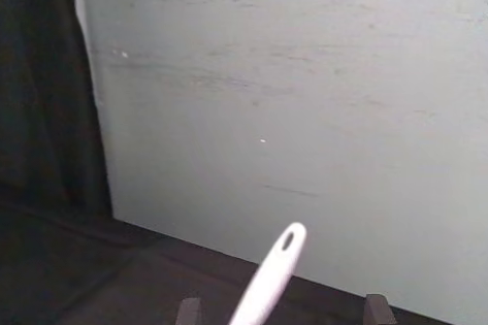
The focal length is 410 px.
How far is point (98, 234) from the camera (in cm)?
51.4
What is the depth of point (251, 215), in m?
0.830
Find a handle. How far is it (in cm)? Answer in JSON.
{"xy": [270, 280], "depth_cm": 19.4}
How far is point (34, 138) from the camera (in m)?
0.865
